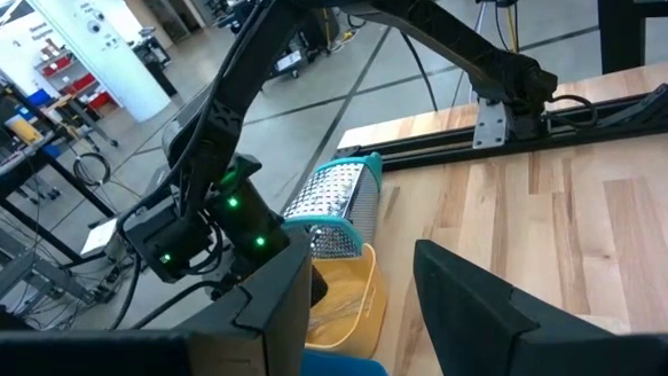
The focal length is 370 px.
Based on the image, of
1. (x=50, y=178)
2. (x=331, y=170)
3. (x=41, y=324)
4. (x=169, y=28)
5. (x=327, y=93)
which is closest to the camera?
(x=331, y=170)

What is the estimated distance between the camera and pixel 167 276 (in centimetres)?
36.7

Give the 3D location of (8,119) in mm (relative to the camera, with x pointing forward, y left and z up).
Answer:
(2521, 2257, 473)

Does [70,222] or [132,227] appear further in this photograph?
[70,222]

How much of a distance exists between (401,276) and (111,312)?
2520mm

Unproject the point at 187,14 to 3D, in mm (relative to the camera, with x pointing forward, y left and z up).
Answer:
(5678, 2266, 2680)

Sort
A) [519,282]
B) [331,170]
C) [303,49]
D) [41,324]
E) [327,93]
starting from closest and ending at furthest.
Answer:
[519,282] < [331,170] < [41,324] < [327,93] < [303,49]

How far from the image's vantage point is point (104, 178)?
2968mm

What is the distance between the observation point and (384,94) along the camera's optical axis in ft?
9.472

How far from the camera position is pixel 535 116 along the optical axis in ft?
1.842

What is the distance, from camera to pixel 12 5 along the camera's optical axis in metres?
4.622

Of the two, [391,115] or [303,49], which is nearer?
[391,115]

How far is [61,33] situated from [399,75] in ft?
14.384

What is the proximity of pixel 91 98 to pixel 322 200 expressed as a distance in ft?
20.584

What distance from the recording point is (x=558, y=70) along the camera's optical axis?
84.79 inches

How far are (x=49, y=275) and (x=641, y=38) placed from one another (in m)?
3.158

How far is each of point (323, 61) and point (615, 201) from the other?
4048 millimetres

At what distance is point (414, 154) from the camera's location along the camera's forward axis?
0.696m

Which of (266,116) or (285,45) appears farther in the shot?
(266,116)

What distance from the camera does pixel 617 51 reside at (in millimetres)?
736

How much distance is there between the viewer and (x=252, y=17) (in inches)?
14.14

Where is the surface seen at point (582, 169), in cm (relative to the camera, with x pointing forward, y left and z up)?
(51.4, -34.4, 2.6)

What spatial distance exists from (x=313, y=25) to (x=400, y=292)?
4.086m
